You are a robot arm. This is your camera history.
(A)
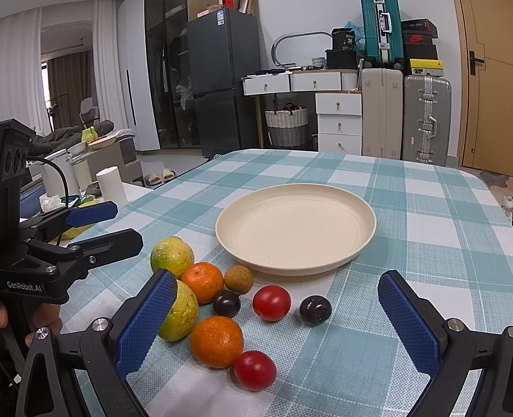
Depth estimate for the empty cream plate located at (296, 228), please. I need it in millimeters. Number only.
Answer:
326
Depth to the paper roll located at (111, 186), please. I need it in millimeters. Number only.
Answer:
666
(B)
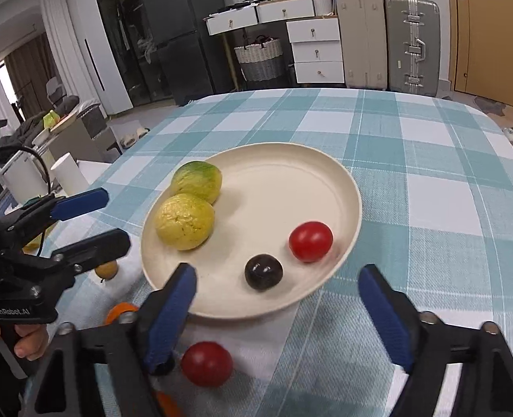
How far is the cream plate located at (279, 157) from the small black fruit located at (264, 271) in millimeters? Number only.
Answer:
153
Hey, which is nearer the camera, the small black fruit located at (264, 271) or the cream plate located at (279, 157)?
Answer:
small black fruit
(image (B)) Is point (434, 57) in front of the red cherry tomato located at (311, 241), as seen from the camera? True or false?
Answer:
false
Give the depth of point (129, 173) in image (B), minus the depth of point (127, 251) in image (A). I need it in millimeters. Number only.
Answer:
251
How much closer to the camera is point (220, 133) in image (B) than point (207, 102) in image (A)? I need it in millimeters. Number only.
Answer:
1834
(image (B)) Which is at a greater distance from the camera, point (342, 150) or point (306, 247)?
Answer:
point (342, 150)
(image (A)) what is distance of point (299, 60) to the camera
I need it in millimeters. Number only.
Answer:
1979
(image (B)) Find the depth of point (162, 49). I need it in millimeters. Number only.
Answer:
1803
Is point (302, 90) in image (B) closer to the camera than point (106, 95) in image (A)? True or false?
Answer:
true
